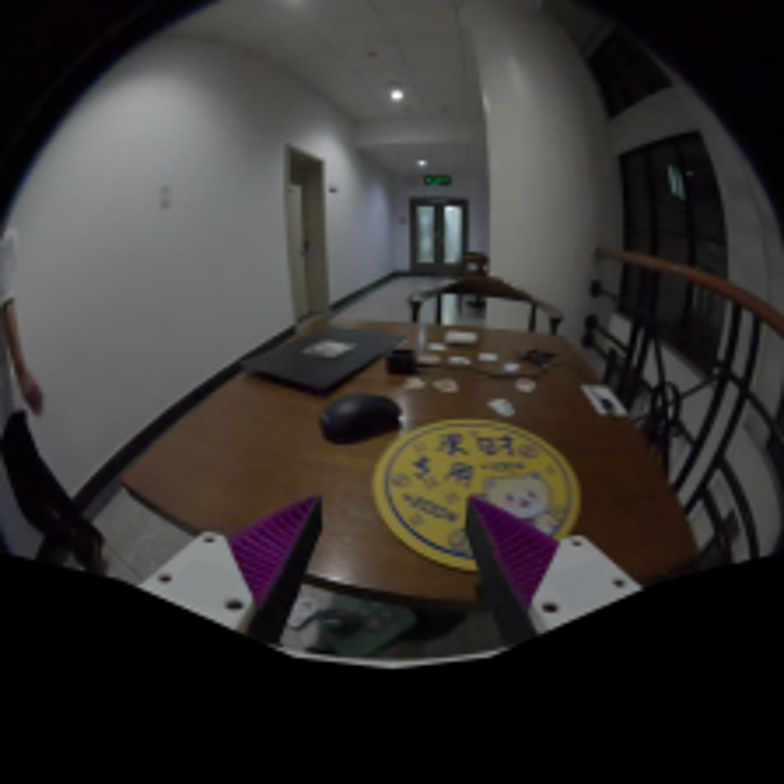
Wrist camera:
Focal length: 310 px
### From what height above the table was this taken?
The camera is at 0.229 meters.

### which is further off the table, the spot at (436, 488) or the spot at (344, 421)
The spot at (344, 421) is higher.

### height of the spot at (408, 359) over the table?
It's 0.024 meters up.

